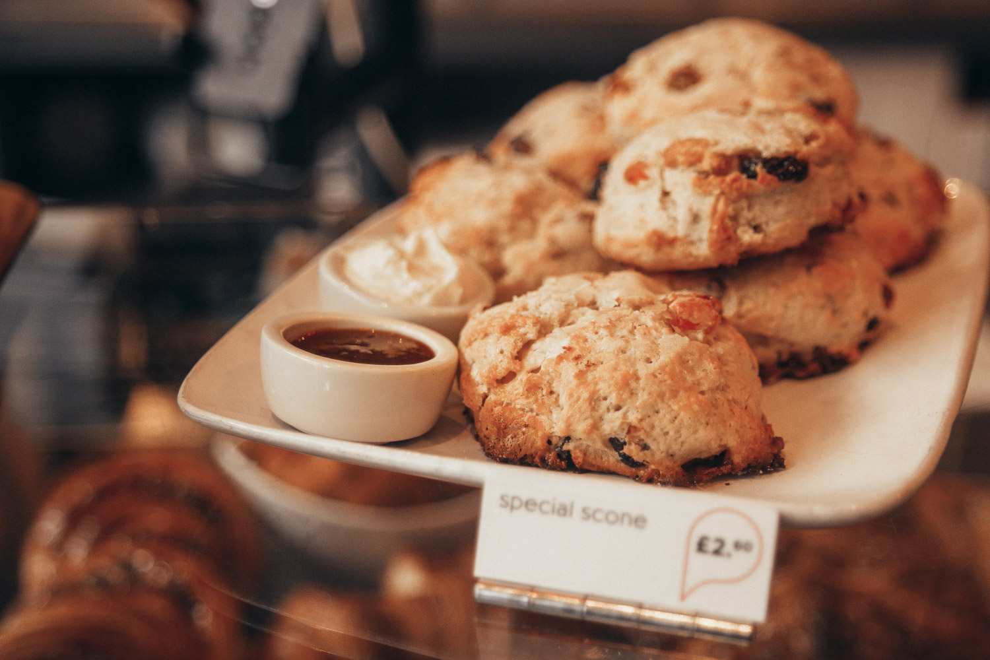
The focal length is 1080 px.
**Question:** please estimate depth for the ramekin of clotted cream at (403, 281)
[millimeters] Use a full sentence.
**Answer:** In this image, the depth of the ramekin of clotted cream at (403, 281) is roughly 381 millimeters.

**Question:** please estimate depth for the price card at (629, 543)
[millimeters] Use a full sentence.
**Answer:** In this image, the depth of the price card at (629, 543) is roughly 271 millimeters.

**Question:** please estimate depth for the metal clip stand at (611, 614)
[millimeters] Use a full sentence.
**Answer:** In this image, the depth of the metal clip stand at (611, 614) is roughly 281 millimeters.

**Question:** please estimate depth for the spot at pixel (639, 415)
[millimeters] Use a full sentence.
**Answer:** In this image, the depth of the spot at pixel (639, 415) is roughly 300 millimeters.

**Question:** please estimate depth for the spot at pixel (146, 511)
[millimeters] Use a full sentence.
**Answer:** In this image, the depth of the spot at pixel (146, 511) is roughly 318 millimeters.

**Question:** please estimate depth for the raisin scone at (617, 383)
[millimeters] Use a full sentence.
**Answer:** In this image, the depth of the raisin scone at (617, 383) is roughly 303 millimeters.

